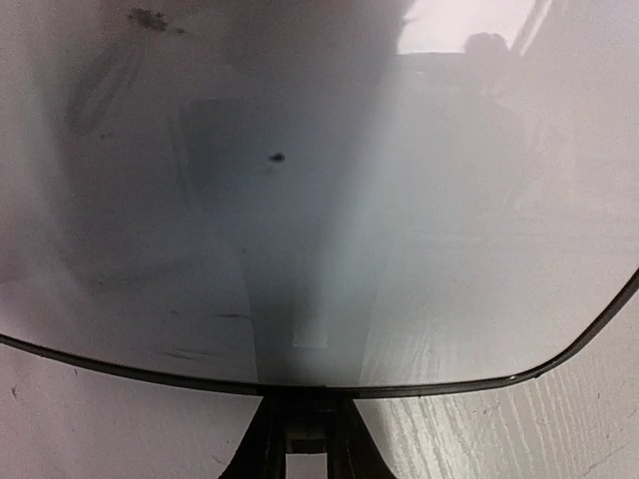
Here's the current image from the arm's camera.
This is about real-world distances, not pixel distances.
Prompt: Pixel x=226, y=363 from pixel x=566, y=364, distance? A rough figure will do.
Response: 13 centimetres

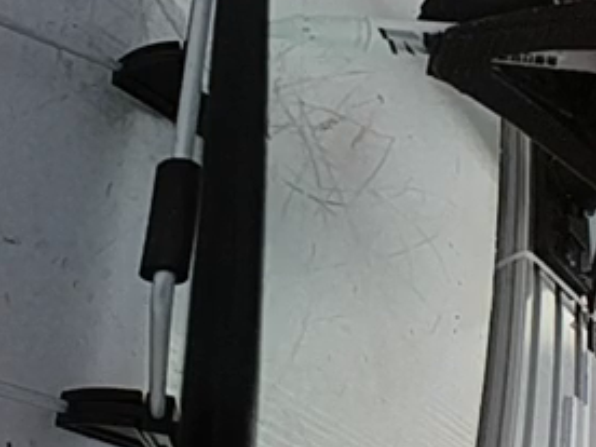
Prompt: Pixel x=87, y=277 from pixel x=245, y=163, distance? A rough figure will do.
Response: 23 centimetres

